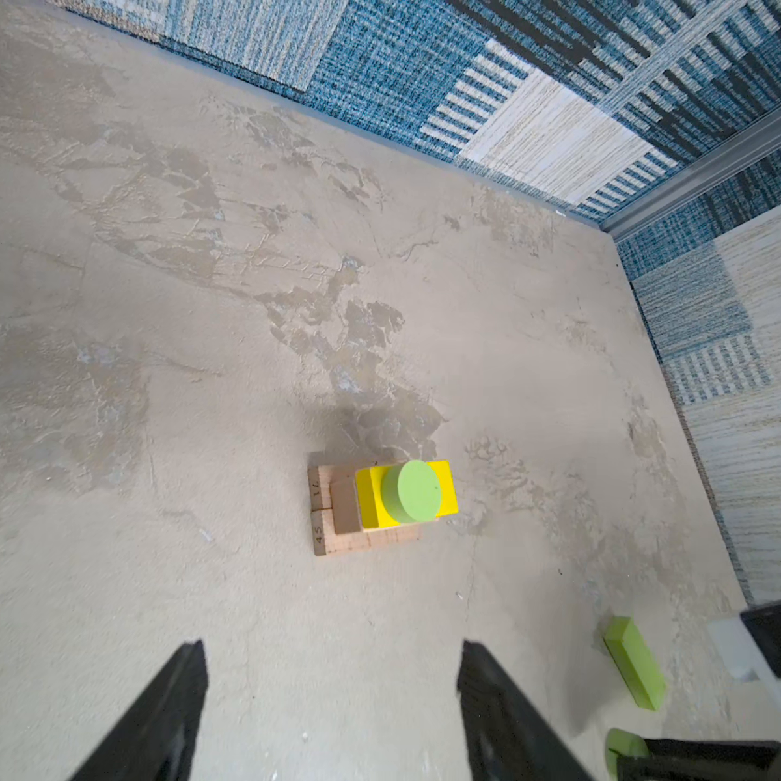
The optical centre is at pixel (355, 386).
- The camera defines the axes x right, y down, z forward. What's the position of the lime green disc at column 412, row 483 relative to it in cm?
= (4.1, 5.2, 23.0)
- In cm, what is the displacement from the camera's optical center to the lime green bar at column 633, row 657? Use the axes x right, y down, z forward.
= (25.5, 22.2, 36.9)
